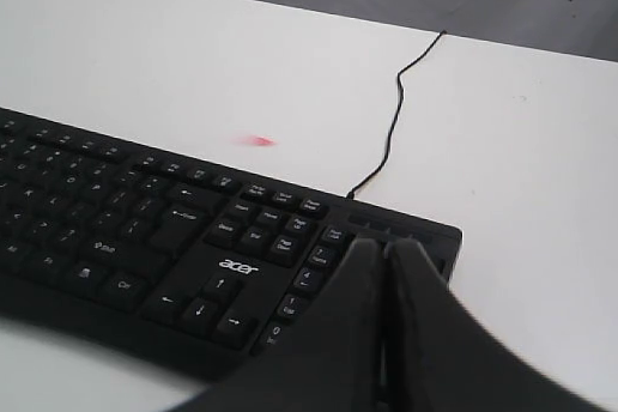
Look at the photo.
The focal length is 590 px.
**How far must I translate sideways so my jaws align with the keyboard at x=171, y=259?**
Around 112 mm left.

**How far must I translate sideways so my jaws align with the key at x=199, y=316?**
Around 88 mm left.

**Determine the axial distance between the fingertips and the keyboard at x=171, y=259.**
I'd say 183 mm.

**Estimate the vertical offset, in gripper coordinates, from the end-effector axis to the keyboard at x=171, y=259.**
Move the gripper 97 mm down.

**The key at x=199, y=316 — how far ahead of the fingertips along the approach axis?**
The key at x=199, y=316 is 146 mm ahead.

